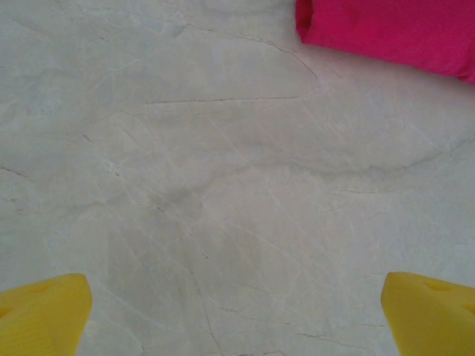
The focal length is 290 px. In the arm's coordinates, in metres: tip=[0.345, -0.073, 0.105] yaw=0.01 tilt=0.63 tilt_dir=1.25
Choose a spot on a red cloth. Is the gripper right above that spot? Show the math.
Red cloth: pixel (427, 35)
Going straight down, the gripper lands at: (202, 256)
Offset right in the picture ≈ 0.145 m
Offset up in the picture ≈ 0.142 m
Picture right, in the arm's axes = (cos(yaw), sin(yaw)) = (cos(0.01), sin(0.01)) = (1.000, 0.010)
Picture up, in the arm's axes = (-sin(yaw), cos(yaw)) = (-0.010, 1.000)
Move = offset right × picture right + offset up × picture up = 0.145 × (1.000, 0.010) + 0.142 × (-0.010, 1.000) = (0.144, 0.143) m
New position = tip + move = (0.345, -0.073) + (0.144, 0.143) = (0.489, 0.070) m
Length of the move = √(0.144² + 0.143²) = 0.203 m
Lined up (within 0.02 m)? 0.203 ≥ 0.02, so no
